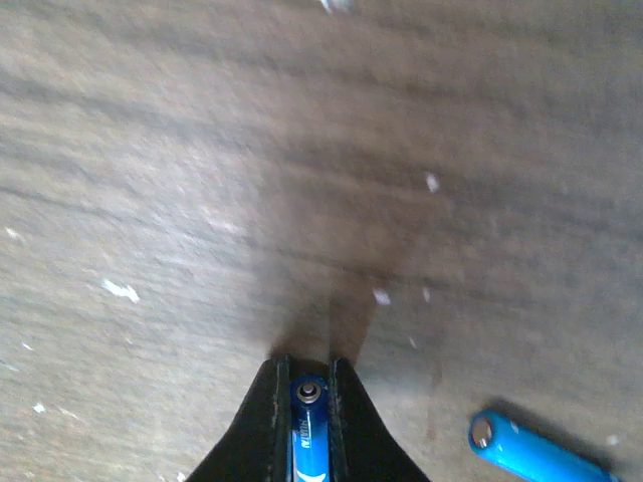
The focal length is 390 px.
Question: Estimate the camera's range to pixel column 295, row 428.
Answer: 94 mm

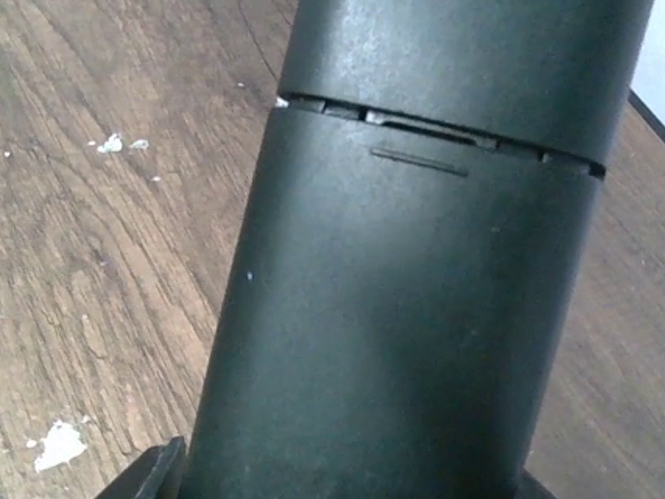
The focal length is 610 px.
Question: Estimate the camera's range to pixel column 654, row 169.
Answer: 433 mm

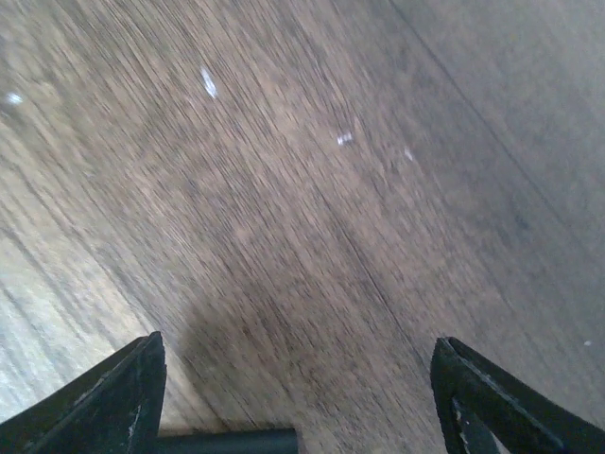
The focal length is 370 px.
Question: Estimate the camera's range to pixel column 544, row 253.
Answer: 137 mm

